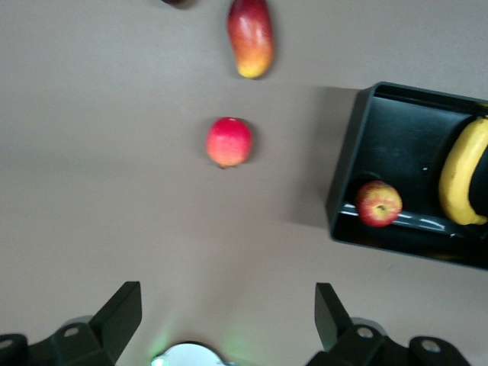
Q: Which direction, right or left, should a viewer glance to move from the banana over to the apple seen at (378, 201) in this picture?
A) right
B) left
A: B
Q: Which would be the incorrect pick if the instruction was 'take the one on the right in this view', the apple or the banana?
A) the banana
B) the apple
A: B
